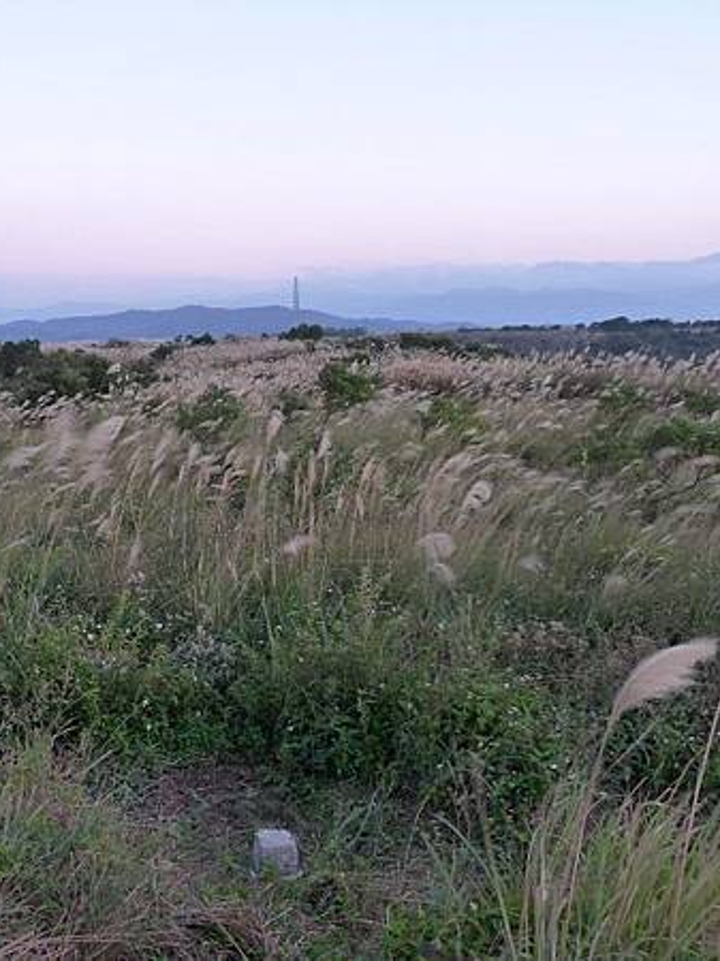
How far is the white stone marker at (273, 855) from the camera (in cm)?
314.1
